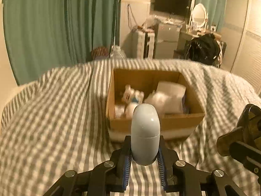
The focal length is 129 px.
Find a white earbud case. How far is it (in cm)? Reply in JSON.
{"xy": [145, 131], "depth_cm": 8.9}
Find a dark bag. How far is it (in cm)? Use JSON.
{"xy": [204, 49], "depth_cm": 129.1}
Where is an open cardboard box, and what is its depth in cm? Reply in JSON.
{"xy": [176, 122], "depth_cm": 27.2}
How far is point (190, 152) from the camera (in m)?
0.321
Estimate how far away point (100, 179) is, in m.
0.064
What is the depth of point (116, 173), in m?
0.074
